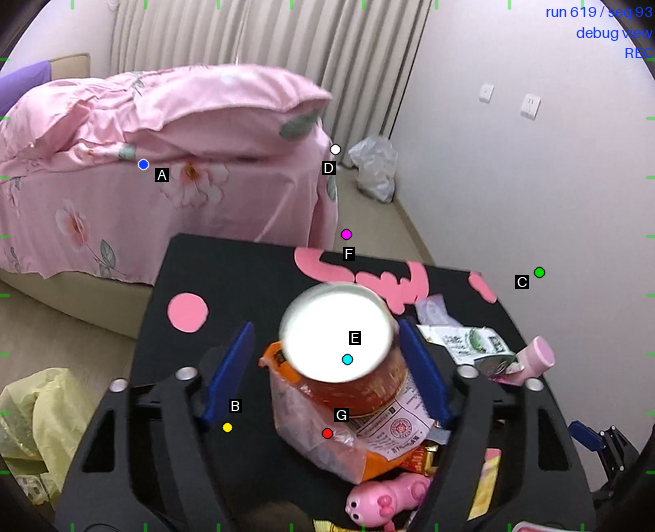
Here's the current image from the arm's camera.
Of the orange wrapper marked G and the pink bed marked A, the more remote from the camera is the pink bed.
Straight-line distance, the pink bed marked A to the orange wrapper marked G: 38.1 cm.
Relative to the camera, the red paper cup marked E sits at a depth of 10.0 cm.
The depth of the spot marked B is 14.2 cm.
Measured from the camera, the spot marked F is 131.7 cm away.
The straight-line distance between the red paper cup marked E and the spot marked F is 123.6 cm.
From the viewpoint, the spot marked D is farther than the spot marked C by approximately 143.3 cm.
